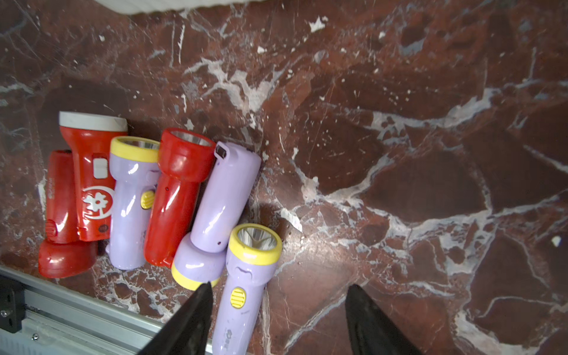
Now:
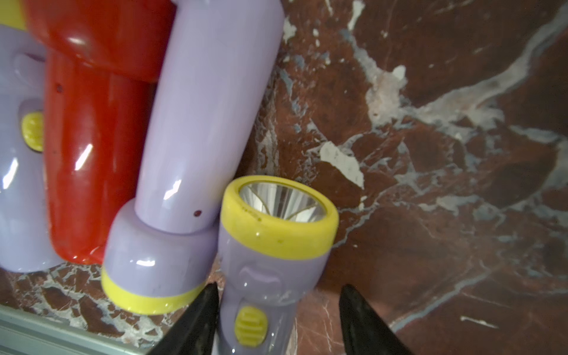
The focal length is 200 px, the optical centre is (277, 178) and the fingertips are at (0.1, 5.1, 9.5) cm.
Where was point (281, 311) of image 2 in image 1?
[252, 289]
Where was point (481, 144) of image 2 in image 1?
[355, 214]
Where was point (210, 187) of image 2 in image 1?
[225, 231]
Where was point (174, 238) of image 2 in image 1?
[207, 254]
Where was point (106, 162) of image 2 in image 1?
[178, 216]
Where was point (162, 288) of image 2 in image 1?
[201, 277]
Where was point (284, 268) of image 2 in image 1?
[254, 268]
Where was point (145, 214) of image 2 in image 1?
[195, 241]
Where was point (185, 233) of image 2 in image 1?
[212, 252]
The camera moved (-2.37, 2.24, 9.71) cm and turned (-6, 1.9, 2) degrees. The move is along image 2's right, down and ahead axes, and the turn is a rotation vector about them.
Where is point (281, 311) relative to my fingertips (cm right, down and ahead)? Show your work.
Same point in image 1: (252, 289)
Lens distortion: small, but non-square pixels can throw off triangulation
Depth ~ 7.8 cm
Right of the camera ~ 0.2 cm
Down from the camera ~ 4.8 cm
Offset = (right, down, depth) - fingertips = (0.2, 4.8, 7.8) - (0.1, 5.1, 9.5) = (0.1, -0.3, -1.7) cm
Between the fingers? maybe
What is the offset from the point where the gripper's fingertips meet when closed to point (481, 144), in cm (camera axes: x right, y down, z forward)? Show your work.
Same point in image 1: (355, 214)
Lens distortion: small
With the camera's turn undone = (355, 214) rotated by (6, -1.9, -2) degrees = (347, 190)
Disparity in x = 347 - 481 = -134 px
Pixels from centre = 347 - 277 = 70 px
Depth = (focal length * move right - pixels from centre * move ahead) / disparity = (200 * (-2.37) - 70 * 9.71) / (-134) = (-474 - 679.7) / (-134) = -1153.7 / (-134) = 8.6 cm
Right of the camera = (x - centre x) * depth / focal length = (481 - 277) * 8.6 / 200 = 8.8 cm
Down from the camera = (y - centre y) * depth / focal length = (144 - 178) * 8.6 / 200 = -1.5 cm
Offset = (right, down, depth) - fingertips = (8.8, -1.5, 8.6) - (0.1, 5.1, 9.5) = (8.7, -6.6, -0.9) cm
Between the fingers? no
